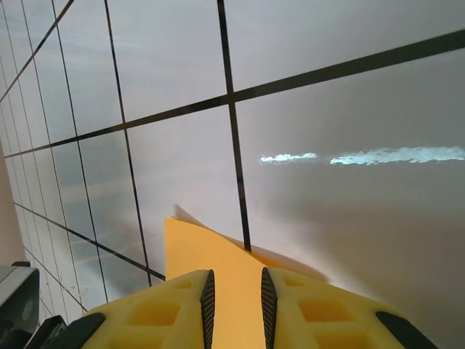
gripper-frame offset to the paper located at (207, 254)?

The gripper should go 0.015 m left, 0.027 m down and 0.044 m forward.

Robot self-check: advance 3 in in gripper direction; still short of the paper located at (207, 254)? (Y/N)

N

